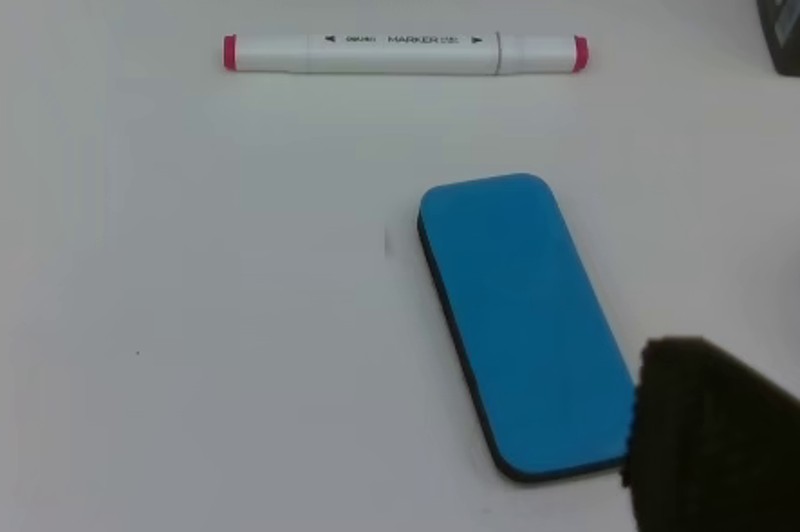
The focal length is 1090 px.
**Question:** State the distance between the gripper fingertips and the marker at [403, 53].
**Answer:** 336 mm.

